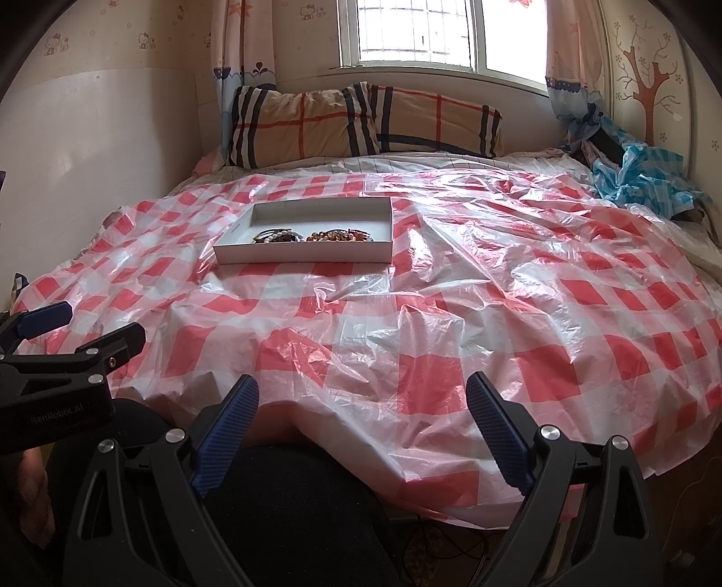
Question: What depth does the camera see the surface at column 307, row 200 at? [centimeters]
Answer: 52.9 cm

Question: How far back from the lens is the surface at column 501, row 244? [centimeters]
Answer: 38.0 cm

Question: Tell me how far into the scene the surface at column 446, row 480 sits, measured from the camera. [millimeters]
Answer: 149 mm

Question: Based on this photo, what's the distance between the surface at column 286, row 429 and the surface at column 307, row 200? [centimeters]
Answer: 47.0 cm

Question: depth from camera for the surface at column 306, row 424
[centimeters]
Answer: 15.9 cm

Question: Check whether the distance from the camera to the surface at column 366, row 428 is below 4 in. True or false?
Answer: false

